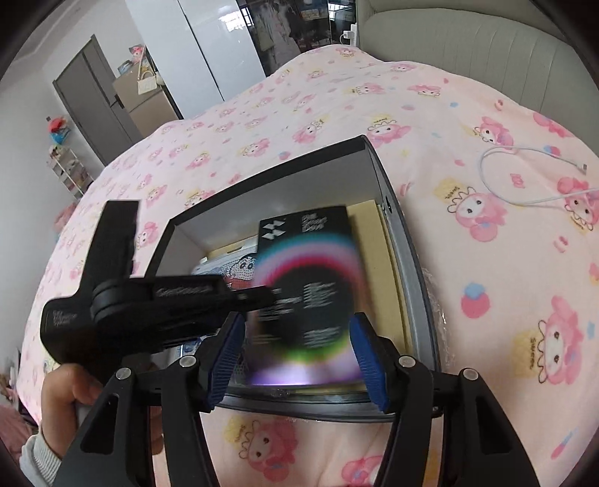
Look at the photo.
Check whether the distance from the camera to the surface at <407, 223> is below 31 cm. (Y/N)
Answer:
Y
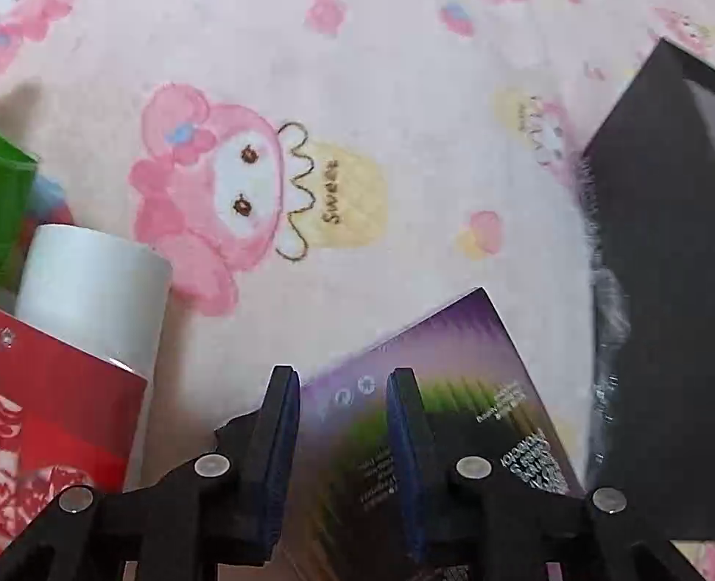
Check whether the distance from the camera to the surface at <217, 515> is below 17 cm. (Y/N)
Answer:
Y
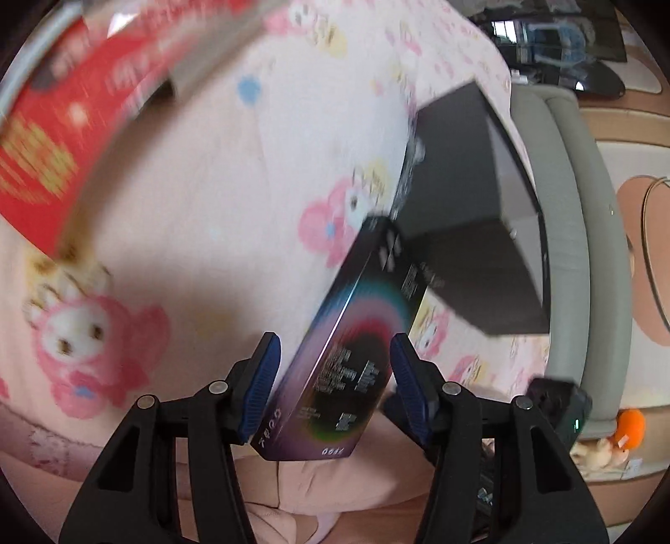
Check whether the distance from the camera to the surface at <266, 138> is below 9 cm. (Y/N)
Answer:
N
